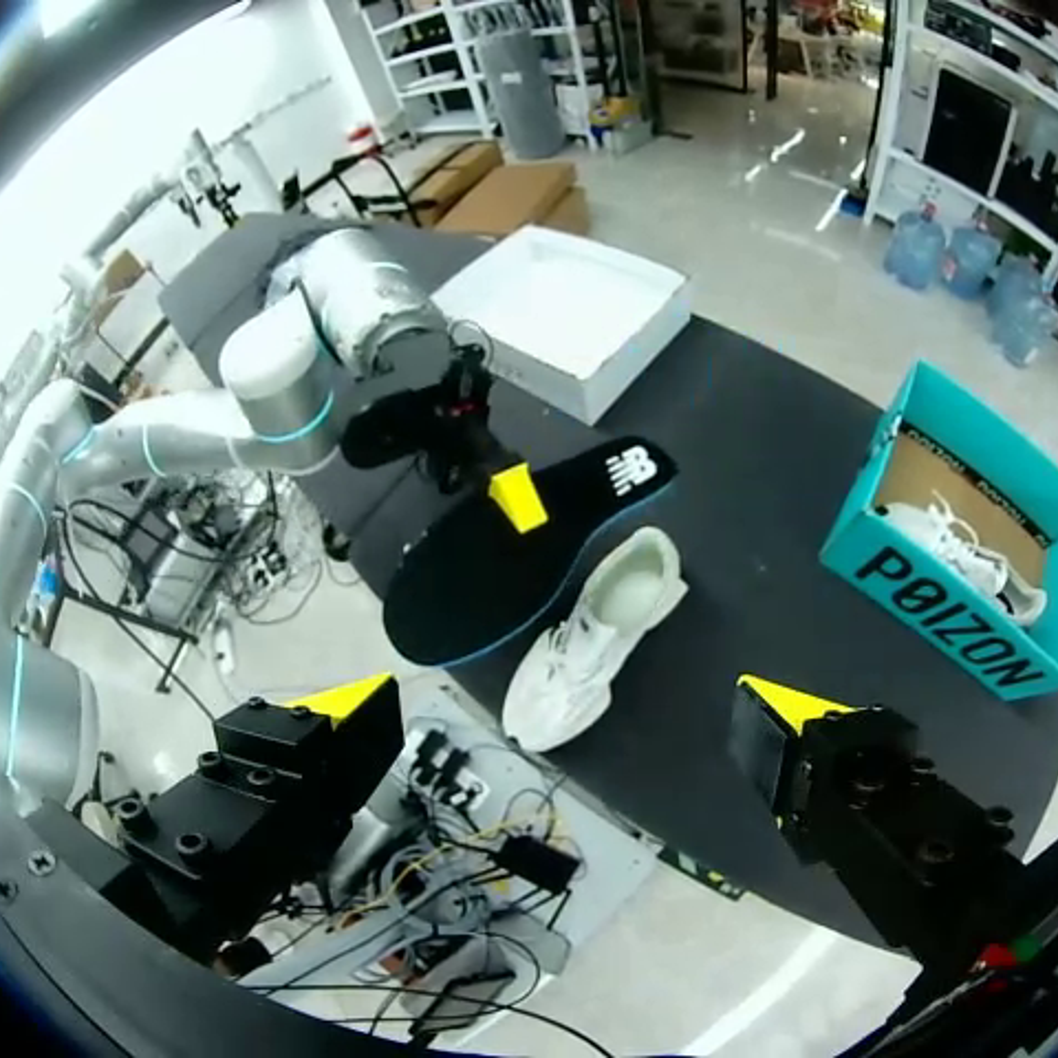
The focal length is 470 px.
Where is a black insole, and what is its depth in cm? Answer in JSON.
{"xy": [474, 583], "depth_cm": 26.7}
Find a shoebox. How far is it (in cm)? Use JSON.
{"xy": [942, 441], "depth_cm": 54.9}
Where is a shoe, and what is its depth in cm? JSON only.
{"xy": [558, 693], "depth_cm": 45.9}
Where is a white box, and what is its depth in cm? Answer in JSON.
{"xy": [578, 314], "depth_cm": 80.0}
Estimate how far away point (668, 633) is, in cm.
55.5
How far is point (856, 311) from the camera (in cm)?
169.9
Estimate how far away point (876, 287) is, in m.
1.752
